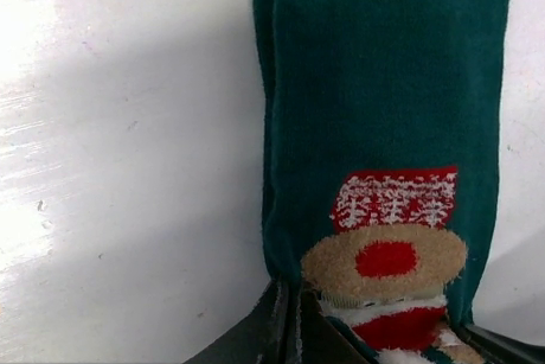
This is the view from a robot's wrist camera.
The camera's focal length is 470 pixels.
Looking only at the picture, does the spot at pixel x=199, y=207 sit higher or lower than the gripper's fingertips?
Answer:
higher
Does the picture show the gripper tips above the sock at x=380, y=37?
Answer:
no
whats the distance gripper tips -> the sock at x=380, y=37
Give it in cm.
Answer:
8.0 cm
